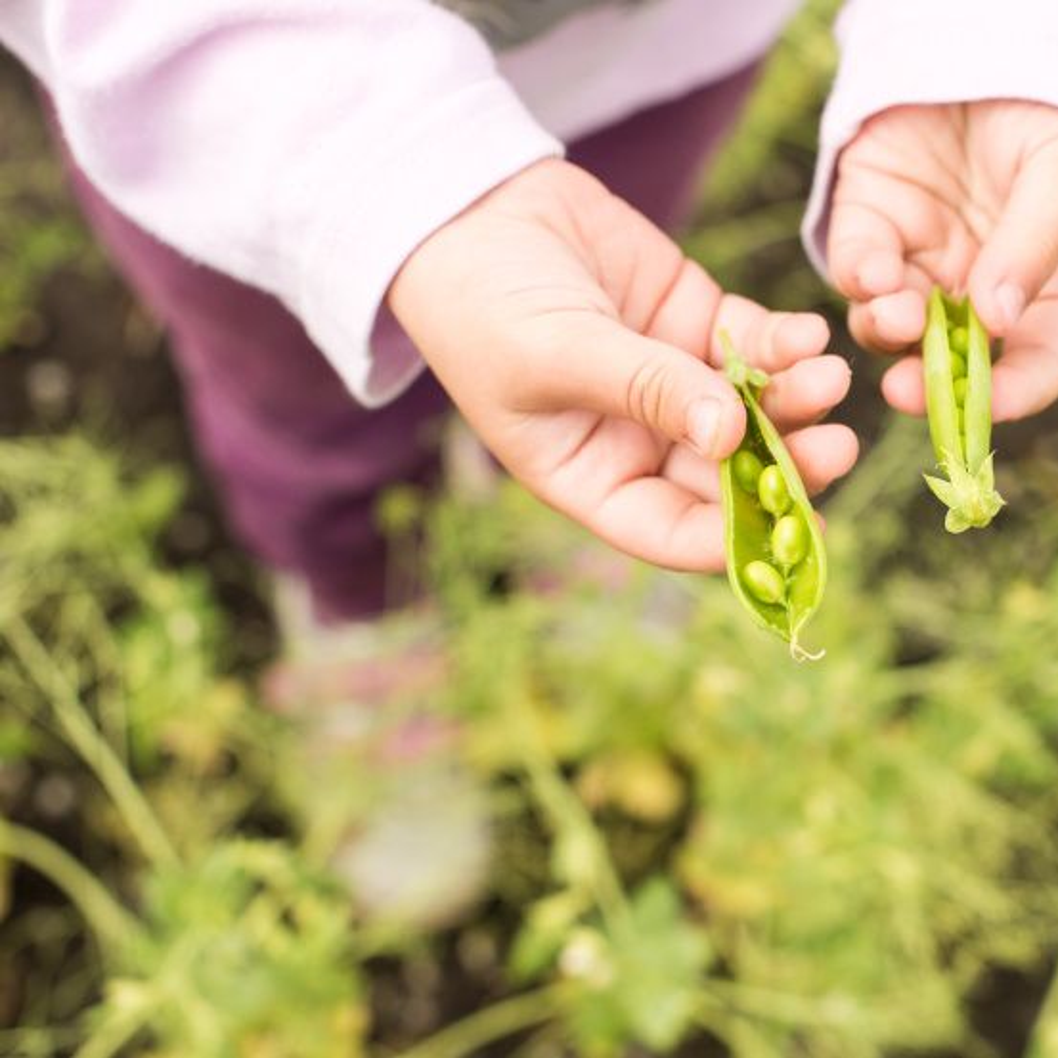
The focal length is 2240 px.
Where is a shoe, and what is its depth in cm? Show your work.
Position in the image: (379, 762)
Edge pixels: (295, 582), (437, 926)
Size in the image = √((437 - 295)² + (926 - 582)²) = 372 px
Physical size ≈ 13.8 cm
Depth = focal length · physical size / size in the image = 2240 · 13.8 / 372 = 83.1 cm
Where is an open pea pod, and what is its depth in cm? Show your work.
Position in the image: (768, 521)
Edge pixels: (726, 333), (798, 659)
Size in the image = √((798 - 726)² + (659 - 333)²) = 334 px
Physical size ≈ 7.3 cm
Depth = focal length · physical size / size in the image = 2240 · 7.3 / 334 = 49.0 cm
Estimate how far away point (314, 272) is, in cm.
52.4
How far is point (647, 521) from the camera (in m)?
0.508
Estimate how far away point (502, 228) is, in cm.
51.0
